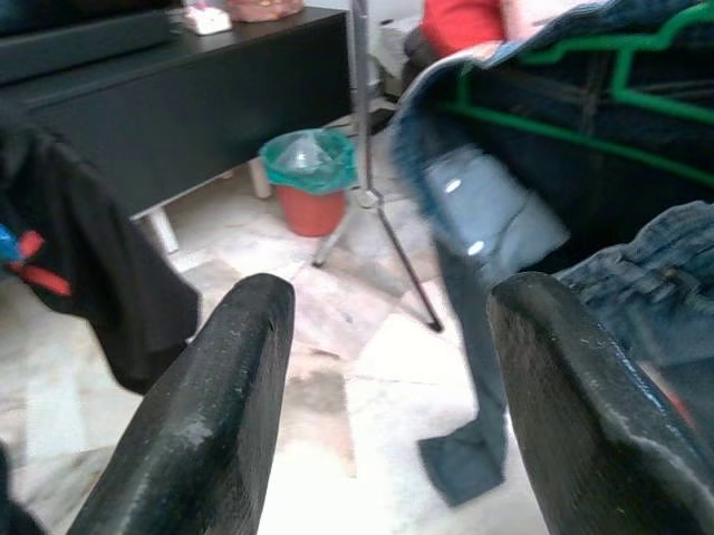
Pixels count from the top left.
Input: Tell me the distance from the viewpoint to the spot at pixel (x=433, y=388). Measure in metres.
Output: Maybe 0.932 metres.
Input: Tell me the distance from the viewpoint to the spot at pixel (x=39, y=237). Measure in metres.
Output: Maybe 0.434 metres.
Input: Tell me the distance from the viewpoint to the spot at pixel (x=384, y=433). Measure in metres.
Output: Maybe 0.866 metres.
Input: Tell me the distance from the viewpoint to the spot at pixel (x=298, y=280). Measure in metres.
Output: Maybe 1.186 metres.
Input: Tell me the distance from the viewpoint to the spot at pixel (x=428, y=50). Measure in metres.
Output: Maybe 1.067 metres.
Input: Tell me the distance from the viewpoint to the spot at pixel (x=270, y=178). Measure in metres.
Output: Maybe 1.192 metres.
